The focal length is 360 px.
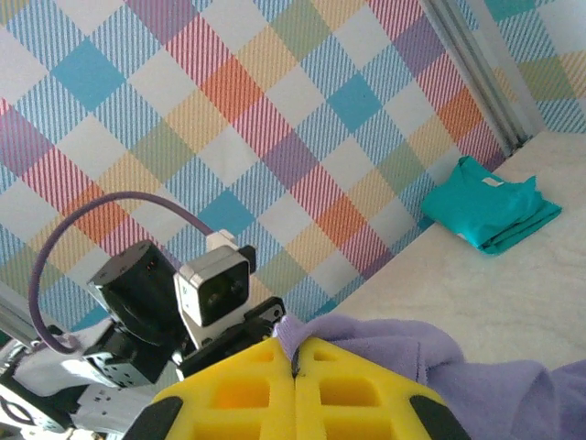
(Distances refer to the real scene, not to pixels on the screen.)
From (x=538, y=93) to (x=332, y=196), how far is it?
0.437 m

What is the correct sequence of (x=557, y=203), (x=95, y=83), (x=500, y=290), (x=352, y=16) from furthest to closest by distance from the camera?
(x=352, y=16)
(x=95, y=83)
(x=557, y=203)
(x=500, y=290)

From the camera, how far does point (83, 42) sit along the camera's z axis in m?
0.603

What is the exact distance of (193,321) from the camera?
0.250 meters

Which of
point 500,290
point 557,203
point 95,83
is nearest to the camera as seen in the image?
point 500,290

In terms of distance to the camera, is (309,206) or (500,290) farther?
(309,206)

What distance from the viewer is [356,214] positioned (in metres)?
0.785

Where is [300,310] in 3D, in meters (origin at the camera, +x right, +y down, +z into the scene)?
(0.027, 0.202, 0.819)

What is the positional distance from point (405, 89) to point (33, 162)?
0.720m

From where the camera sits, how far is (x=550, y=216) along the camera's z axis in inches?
22.01

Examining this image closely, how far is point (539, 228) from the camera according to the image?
0.563m

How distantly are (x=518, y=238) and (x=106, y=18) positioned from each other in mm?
769

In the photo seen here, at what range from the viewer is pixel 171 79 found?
2.112 feet

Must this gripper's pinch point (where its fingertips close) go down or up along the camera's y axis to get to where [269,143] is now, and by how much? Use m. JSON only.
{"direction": "up", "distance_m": 0.188}

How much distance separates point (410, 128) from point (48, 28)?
2.256 feet

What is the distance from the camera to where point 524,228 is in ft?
1.860

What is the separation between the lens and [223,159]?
69.6cm

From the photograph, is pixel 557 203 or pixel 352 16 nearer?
pixel 557 203

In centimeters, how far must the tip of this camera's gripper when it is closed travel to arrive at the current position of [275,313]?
20.3

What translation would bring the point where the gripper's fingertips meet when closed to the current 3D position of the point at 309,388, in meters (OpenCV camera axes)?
(0.002, -0.004, -0.027)

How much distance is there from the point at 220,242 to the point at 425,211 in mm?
610

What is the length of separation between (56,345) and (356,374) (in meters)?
0.387

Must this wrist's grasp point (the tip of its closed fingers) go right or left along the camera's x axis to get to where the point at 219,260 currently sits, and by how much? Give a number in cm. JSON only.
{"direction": "left", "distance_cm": 4.7}

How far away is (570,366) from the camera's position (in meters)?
0.388

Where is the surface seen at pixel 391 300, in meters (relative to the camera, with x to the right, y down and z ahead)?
(0.192, 0.147, 0.671)

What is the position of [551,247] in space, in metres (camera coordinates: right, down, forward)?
(0.387, 0.039, 0.524)

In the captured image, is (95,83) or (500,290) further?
(95,83)
